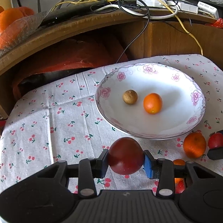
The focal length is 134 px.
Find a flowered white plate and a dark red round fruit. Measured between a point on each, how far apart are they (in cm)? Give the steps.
Flowered white plate: at (161, 122), depth ≈ 20.4 cm
Dark red round fruit: at (125, 158), depth ≈ 13.0 cm
Offset in the image plane ≈ 6.6 cm
Depth offset = 20.4 - 13.0 = 7.4 cm
Distance = √(offset in the image plane² + depth offset²) = √(6.6² + 7.4²) = 9.9 cm
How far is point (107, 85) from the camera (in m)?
0.238
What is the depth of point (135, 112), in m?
0.218
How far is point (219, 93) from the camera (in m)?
0.246
